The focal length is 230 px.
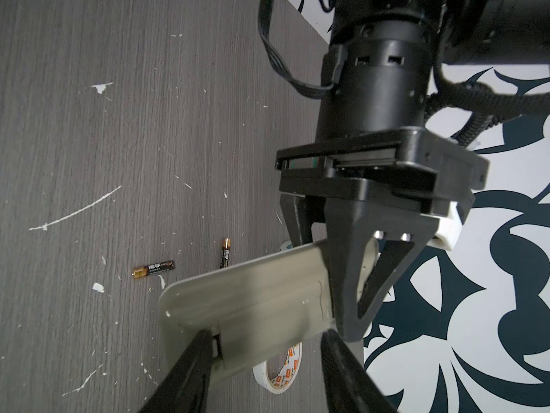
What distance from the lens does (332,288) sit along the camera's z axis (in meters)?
0.13

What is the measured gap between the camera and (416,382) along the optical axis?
55.6 centimetres

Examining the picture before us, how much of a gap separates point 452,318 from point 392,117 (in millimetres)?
603

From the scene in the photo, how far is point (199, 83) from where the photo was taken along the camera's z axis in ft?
1.06

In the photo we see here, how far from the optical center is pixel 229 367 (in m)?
0.10

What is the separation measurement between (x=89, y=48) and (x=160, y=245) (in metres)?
0.21

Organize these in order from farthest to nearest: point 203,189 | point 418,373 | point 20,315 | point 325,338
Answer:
1. point 418,373
2. point 203,189
3. point 20,315
4. point 325,338

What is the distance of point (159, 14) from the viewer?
0.29m

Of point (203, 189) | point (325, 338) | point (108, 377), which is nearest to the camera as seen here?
point (325, 338)

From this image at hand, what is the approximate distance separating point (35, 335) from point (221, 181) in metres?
0.24

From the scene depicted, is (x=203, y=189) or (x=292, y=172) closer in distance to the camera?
(x=292, y=172)

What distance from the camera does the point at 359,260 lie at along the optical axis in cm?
11.2

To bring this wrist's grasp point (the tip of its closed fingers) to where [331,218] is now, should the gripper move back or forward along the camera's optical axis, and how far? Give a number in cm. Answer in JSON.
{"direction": "forward", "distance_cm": 1.8}

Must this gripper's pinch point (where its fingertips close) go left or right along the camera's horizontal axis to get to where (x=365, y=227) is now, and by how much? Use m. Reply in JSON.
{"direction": "right", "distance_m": 0.044}

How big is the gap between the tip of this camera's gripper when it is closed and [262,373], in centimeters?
29.8

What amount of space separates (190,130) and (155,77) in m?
0.07

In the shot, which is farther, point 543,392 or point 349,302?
point 543,392

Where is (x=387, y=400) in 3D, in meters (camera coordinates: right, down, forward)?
(0.029, 0.047, 0.059)

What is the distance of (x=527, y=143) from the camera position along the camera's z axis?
1.564 feet

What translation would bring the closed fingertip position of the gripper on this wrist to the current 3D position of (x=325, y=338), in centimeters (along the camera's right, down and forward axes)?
(2.3, -0.5, -0.6)

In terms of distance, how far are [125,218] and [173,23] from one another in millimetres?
248

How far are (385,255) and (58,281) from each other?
27.1 cm

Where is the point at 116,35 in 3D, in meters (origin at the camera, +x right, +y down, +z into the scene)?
(-0.177, -0.179, 0.256)

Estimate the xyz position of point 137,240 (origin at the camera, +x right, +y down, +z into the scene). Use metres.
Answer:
(-0.153, 0.035, 0.252)

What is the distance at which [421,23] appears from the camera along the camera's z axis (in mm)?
112

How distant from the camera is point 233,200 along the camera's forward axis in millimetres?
349

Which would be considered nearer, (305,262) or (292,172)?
(305,262)
